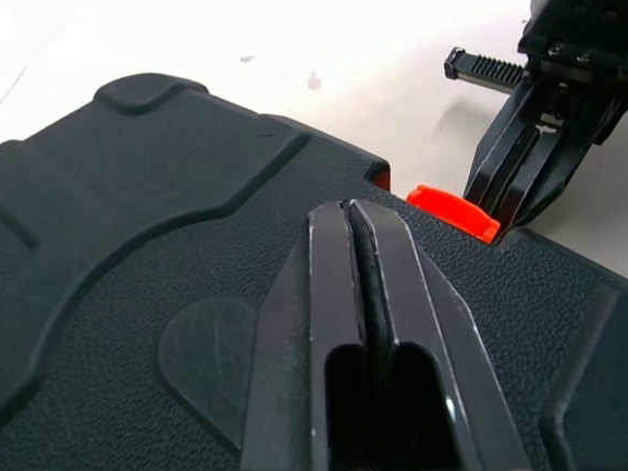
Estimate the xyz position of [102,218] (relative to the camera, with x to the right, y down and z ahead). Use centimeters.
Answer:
(-6.1, -0.5, 12.6)

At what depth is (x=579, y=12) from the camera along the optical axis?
147 mm

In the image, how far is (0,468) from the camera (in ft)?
0.306

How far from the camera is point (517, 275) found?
0.345ft

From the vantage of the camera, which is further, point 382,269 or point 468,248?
point 468,248

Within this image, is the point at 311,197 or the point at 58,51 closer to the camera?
the point at 311,197

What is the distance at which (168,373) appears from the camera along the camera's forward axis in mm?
94

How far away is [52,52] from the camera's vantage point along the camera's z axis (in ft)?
1.110

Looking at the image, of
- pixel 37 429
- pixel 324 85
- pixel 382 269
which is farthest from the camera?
pixel 324 85

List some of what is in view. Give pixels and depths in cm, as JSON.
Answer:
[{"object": "lid", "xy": [143, 255], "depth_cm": 11.7}, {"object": "orange latch", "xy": [454, 212], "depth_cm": 13.7}]

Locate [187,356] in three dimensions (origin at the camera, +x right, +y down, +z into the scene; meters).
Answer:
(-0.028, 0.027, 0.096)

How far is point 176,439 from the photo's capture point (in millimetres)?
84

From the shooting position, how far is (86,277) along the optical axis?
0.112m

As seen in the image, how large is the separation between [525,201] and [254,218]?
10.3cm

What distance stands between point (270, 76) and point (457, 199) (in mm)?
184

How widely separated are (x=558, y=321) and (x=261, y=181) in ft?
0.296

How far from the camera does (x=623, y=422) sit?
83 mm

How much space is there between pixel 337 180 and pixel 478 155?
0.079m
